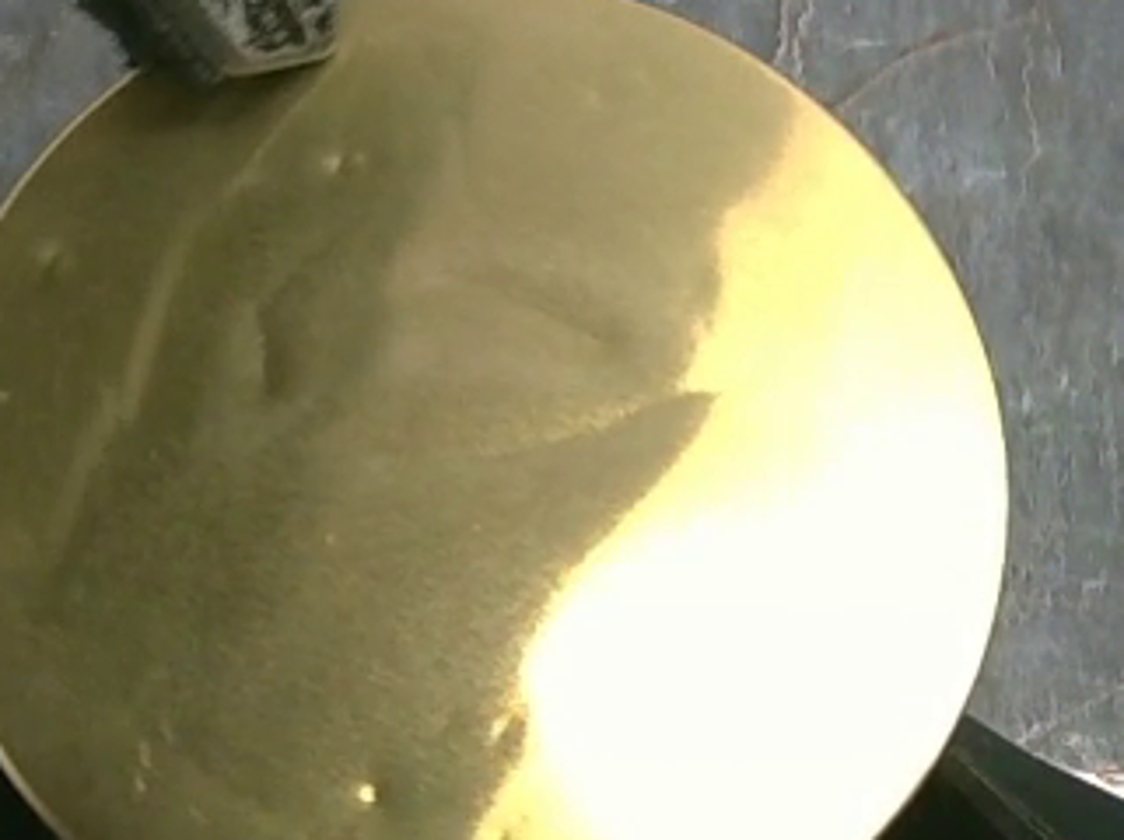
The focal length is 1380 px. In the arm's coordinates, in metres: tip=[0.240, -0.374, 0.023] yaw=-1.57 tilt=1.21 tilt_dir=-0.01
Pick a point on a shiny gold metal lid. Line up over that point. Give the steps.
Shiny gold metal lid: at (463, 491)
Where the gripper would land: (458, 683)
Offset right in the image ≈ -0.001 m
Offset up in the image ≈ 0.003 m
Image right, in the arm's axes = (cos(yaw), sin(yaw)) = (cos(-1.57), sin(-1.57)) = (0.001, -1.000)
Image up, in the arm's axes = (-sin(yaw), cos(yaw)) = (1.000, 0.001)
Move = offset right × image right + offset up × image up = -0.001 × (0.001, -1.000) + 0.003 × (1.000, 0.001) = (0.003, 0.001) m
Goal = tip + move = (0.240, -0.374) + (0.003, 0.001) = (0.243, -0.373) m
Length of the move = √(0.003² + 0.001²) = 0.003 m
Lined up to begin with (within 0.02 m)? 0.003 < 0.02, so yes
